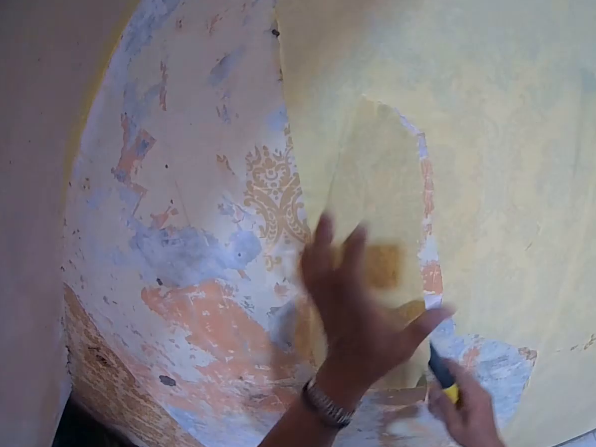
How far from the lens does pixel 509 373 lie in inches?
20.89

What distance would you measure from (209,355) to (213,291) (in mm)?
201

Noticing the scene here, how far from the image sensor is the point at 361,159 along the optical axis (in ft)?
1.11

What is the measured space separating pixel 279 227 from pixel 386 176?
0.17 meters

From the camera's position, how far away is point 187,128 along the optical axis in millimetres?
379

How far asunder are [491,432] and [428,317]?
0.21 meters

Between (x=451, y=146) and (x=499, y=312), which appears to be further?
(x=499, y=312)

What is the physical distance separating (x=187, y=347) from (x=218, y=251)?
29.2 centimetres

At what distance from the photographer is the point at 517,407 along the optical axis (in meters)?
0.61

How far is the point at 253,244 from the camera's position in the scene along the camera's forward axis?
1.459 feet

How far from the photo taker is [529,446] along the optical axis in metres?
0.76

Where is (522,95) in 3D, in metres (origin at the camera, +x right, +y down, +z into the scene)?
(0.262, -0.169, 0.283)

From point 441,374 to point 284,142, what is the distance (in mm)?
356

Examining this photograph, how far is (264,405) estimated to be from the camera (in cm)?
67.7

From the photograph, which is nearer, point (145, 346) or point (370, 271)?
point (370, 271)

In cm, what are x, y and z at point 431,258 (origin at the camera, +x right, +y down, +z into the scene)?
(19.3, 5.0, 41.6)

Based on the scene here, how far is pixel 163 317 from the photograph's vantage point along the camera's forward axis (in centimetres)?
56.6

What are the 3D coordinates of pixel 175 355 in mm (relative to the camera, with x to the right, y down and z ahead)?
(-302, 290, 634)

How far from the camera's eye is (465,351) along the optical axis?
1.653ft

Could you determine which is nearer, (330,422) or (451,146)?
(330,422)

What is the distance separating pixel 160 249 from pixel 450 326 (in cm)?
52.1

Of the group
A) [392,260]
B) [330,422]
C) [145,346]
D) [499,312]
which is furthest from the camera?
[145,346]

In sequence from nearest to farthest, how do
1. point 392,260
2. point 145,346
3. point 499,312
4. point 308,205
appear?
point 392,260, point 308,205, point 499,312, point 145,346
